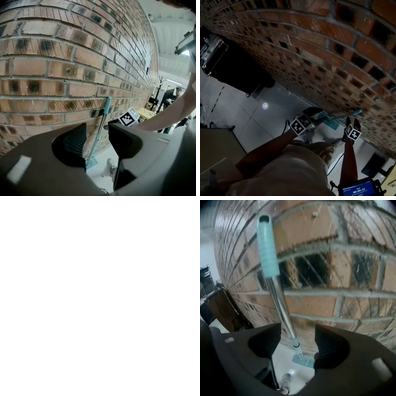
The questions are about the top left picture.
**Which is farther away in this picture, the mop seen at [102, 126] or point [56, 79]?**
mop seen at [102, 126]

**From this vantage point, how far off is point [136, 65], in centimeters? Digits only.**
38.8

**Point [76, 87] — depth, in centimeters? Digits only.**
19.7

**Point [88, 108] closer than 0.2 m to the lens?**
no

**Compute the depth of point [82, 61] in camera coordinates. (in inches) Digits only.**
6.7

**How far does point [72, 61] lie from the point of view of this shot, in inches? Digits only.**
6.1

